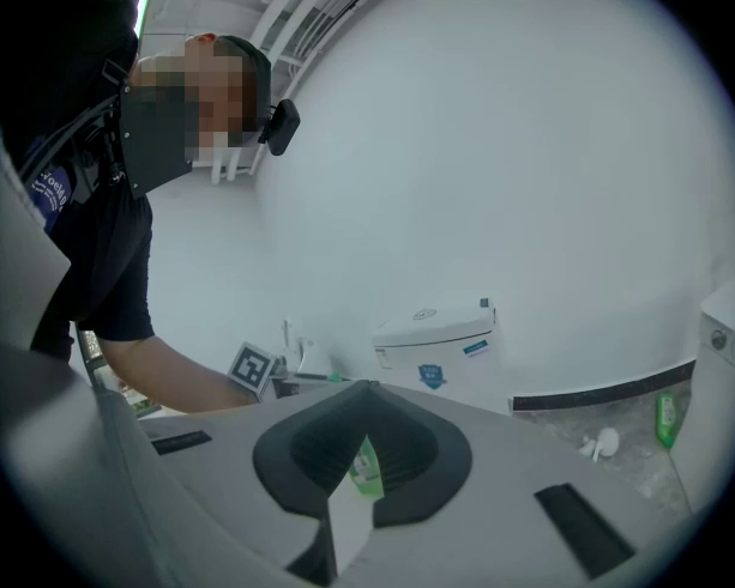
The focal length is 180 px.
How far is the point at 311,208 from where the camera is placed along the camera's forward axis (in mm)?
1268

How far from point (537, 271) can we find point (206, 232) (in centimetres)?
266.3

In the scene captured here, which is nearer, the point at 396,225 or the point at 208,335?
the point at 396,225

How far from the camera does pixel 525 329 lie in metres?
0.60

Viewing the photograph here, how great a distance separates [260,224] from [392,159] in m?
1.85

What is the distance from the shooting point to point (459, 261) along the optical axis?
28.56 inches

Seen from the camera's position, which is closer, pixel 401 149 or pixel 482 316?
pixel 482 316

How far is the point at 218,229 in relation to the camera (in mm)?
1622

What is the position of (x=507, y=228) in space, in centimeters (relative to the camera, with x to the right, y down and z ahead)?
(53.2, -24.8, 55.7)

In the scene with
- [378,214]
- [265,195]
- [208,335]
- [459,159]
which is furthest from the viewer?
[265,195]

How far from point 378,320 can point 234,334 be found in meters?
1.52

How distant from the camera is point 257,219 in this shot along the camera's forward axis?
6.269ft

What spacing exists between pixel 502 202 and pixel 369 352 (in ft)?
3.84

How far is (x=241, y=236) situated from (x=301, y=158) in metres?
1.17

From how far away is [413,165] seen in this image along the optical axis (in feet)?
2.35

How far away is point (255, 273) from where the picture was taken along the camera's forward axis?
72.20 inches

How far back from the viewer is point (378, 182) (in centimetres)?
86.2

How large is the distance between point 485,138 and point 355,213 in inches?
29.98

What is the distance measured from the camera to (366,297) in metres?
1.15

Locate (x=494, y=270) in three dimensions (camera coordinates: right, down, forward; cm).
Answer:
(51.4, -9.5, 63.7)

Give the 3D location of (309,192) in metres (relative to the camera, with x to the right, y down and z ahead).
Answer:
(-0.440, -0.772, 1.226)

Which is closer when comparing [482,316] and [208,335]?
[482,316]

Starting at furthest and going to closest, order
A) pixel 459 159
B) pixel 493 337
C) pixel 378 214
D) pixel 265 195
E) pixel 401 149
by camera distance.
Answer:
pixel 265 195 > pixel 378 214 > pixel 401 149 > pixel 459 159 > pixel 493 337
